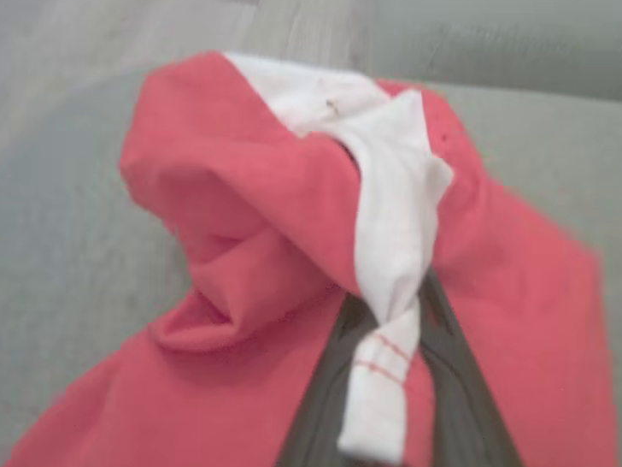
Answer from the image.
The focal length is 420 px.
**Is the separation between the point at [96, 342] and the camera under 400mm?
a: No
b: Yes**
b: Yes

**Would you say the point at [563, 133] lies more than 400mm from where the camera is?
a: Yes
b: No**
b: No

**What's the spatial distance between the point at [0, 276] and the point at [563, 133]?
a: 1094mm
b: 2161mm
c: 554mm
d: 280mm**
d: 280mm

